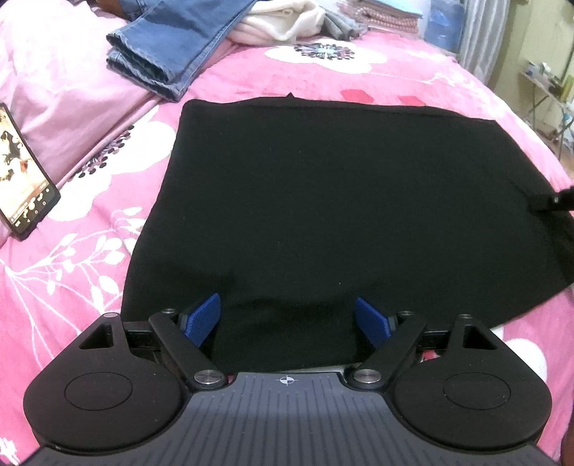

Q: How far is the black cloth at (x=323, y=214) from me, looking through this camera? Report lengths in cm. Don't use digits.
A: nineteen centimetres
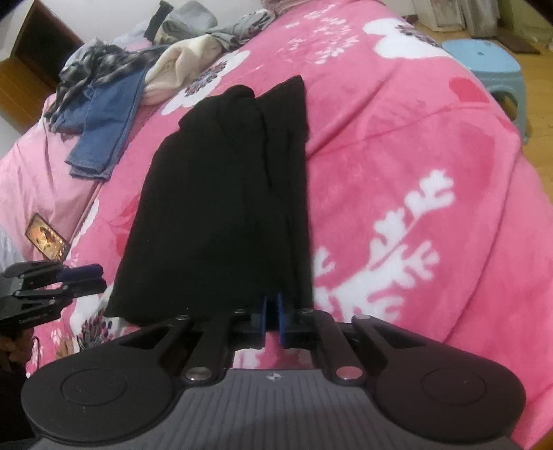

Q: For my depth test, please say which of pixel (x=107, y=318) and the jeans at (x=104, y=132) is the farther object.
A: the jeans at (x=104, y=132)
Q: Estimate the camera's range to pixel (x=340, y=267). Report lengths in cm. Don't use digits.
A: fifteen centimetres
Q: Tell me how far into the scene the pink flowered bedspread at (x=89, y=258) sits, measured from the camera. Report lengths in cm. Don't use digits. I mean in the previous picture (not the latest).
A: seventeen centimetres
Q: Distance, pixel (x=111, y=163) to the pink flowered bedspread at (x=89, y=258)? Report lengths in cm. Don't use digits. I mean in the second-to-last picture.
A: twelve centimetres
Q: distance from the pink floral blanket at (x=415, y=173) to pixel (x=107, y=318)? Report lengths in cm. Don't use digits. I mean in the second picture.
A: thirty-six centimetres
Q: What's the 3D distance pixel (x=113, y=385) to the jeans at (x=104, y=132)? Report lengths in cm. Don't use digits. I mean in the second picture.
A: seventy centimetres
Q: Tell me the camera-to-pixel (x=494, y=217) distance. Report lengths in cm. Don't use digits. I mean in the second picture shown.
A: ten centimetres
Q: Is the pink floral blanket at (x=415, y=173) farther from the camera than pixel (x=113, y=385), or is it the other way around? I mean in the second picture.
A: the pink floral blanket at (x=415, y=173)
